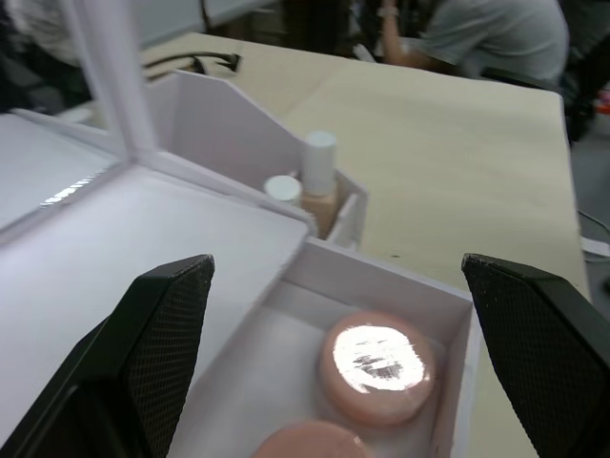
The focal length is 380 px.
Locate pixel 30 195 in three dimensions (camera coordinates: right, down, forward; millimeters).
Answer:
(-148, -18, 201)

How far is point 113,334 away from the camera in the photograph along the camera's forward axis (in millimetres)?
62

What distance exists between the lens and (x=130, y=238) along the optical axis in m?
0.199

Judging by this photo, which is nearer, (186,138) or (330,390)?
(330,390)

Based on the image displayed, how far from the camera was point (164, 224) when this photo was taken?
206 millimetres

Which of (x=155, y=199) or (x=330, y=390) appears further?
(x=155, y=199)

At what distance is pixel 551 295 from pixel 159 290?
74mm

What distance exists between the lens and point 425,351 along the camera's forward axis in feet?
0.611

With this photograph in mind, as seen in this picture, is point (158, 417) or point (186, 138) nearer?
point (158, 417)

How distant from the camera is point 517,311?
7.7 centimetres

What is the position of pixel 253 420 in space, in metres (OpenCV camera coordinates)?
(-0.024, 0.092, 0.178)

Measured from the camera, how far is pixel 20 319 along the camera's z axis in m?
0.161

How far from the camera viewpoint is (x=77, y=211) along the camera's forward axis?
21.2 centimetres

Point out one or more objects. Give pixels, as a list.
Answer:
- seated person [486,37]

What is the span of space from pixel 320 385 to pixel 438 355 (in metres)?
0.067

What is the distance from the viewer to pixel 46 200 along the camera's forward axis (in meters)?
0.199

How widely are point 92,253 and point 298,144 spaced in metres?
0.183

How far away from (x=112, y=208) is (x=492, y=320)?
0.203 meters
